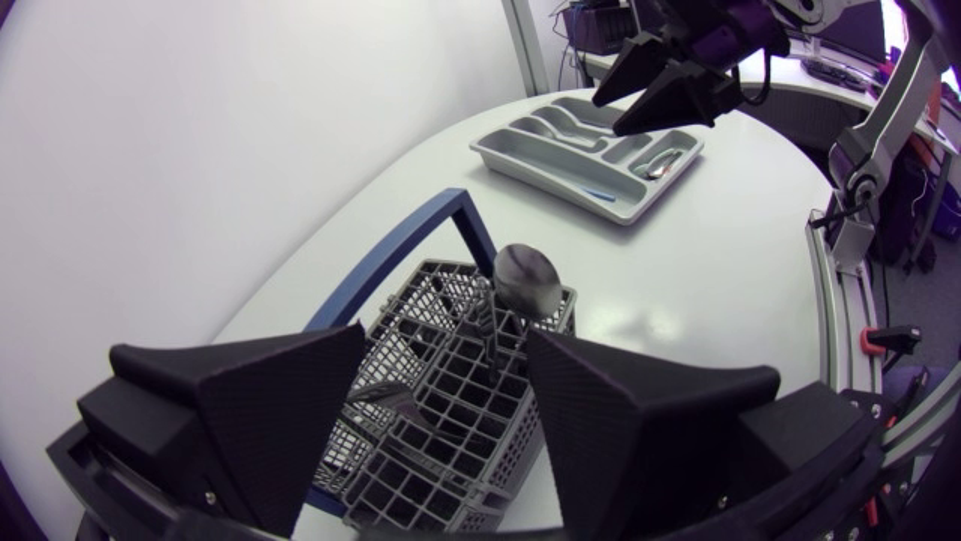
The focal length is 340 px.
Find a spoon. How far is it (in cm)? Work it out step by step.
Location: (524, 278)
Edges: (494, 265), (561, 299)
Span in the image = √((561 - 494)² + (299 - 265)²) = 75 px
Actual span ≈ 4.1 cm
Distance = focal length · actual span / span in the image = 340 · 4.1 / 75 = 18.6 cm
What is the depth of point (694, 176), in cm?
46.6
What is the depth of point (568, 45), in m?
1.300
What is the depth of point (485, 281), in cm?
27.2
